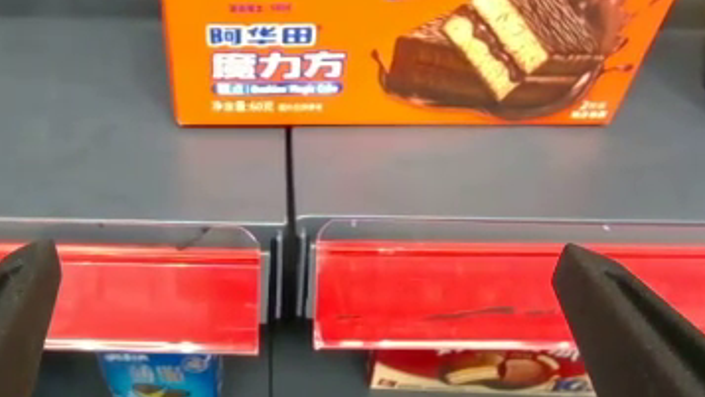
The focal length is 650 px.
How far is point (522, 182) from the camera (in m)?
0.249
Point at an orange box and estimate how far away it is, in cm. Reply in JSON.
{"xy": [344, 24], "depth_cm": 23.3}
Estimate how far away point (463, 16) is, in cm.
23.2
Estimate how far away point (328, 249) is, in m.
0.232
